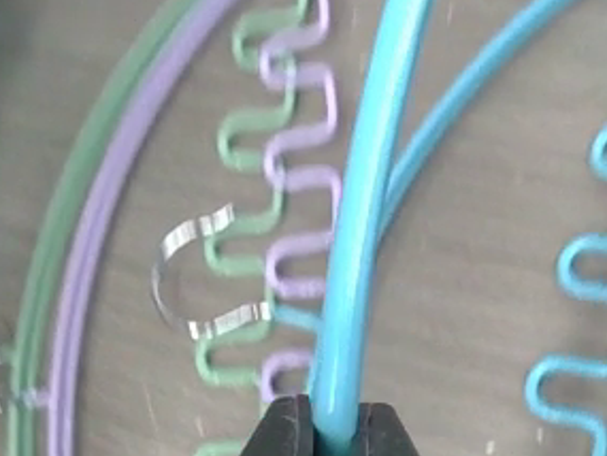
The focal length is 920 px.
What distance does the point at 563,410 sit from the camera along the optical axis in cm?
32.3

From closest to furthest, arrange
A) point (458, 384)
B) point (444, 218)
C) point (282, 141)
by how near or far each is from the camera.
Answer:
point (458, 384) → point (444, 218) → point (282, 141)

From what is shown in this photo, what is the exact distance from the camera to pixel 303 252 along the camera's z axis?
382mm

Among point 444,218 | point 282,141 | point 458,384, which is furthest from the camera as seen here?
point 282,141

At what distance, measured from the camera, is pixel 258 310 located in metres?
0.380

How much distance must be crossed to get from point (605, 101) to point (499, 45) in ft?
0.161

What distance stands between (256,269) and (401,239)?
6.2 centimetres

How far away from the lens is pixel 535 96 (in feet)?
1.213

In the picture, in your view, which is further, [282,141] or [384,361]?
[282,141]

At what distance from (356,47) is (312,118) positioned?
0.037 meters

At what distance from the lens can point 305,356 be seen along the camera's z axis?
0.362 m

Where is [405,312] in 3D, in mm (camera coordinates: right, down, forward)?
(40, 33, 358)

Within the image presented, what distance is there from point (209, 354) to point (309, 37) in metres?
0.145

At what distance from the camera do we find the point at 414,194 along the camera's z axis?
374 millimetres

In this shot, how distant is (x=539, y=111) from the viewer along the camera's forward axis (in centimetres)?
36.6

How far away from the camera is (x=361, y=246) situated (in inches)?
4.88

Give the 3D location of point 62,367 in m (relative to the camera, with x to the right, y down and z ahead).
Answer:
(-0.104, 0.062, 0.404)

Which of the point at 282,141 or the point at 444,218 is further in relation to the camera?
the point at 282,141

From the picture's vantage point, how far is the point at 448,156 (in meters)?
0.374

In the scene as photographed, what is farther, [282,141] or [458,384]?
[282,141]

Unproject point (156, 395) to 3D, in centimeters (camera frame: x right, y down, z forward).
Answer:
(-6.1, 7.0, 38.4)

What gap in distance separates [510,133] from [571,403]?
0.111m

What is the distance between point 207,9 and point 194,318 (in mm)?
148
